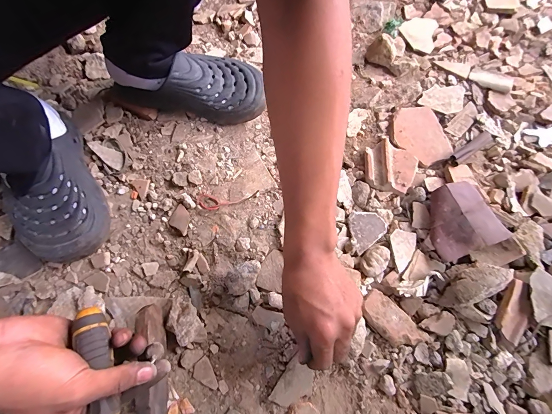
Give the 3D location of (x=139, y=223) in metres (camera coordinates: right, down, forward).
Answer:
(-0.208, 0.025, 0.440)

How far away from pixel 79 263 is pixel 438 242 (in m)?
0.515

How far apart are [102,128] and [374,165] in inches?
18.23

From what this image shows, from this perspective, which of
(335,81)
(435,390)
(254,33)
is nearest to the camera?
(335,81)

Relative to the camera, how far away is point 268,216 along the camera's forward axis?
0.446 meters

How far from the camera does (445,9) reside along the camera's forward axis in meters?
0.613

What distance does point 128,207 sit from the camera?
0.449 metres

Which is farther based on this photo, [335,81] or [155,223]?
[155,223]

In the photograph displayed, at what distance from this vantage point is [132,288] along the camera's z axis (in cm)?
40.7

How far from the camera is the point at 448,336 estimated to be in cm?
37.9

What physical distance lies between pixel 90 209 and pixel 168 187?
11.2 cm

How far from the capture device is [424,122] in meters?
0.500

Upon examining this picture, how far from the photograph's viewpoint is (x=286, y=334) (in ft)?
1.290

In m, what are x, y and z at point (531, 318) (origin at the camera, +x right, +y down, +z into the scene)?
(0.333, 0.145, 0.377)

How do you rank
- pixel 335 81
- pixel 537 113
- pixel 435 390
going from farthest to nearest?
pixel 537 113
pixel 435 390
pixel 335 81

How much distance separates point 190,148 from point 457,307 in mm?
465

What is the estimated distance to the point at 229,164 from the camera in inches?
18.91

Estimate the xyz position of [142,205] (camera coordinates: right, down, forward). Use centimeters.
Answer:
(-20.8, -0.3, 45.2)

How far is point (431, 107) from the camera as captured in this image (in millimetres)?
517

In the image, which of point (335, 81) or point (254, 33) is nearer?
point (335, 81)

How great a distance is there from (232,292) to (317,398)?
0.562 ft

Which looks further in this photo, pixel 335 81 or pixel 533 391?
pixel 533 391

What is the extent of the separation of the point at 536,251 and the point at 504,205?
7.8 cm
